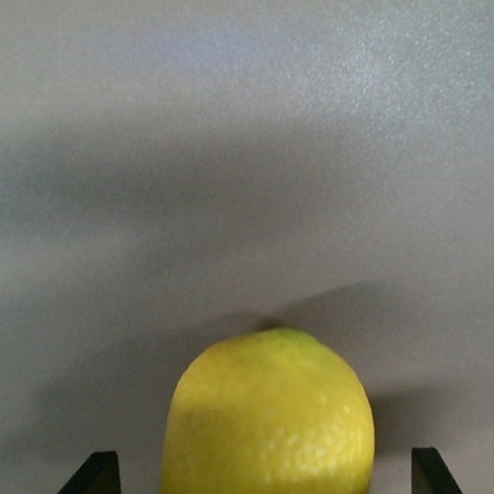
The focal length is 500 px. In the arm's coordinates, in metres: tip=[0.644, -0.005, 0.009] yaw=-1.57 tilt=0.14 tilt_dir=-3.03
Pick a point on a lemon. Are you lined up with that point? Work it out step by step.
Lemon: pixel (268, 449)
Going straight down, the gripper lands at: (266, 456)
Offset right in the picture ≈ 0.002 m
Offset up in the picture ≈ 0.027 m
Picture right, in the arm's axes = (cos(yaw), sin(yaw)) = (cos(-1.57), sin(-1.57)) = (0.001, -1.000)
Picture up, in the arm's axes = (-sin(yaw), cos(yaw)) = (1.000, 0.001)
Move = offset right × picture right + offset up × picture up = 0.002 × (0.001, -1.000) + 0.027 × (1.000, 0.001) = (0.027, -0.002) m
Goal = tip + move = (0.644, -0.005) + (0.027, -0.002) = (0.671, -0.007) m
Distance to move = √(0.027² + (-0.002)²) = 0.027 m
Lined up (within 0.02 m)? 0.027 ≥ 0.02, so no
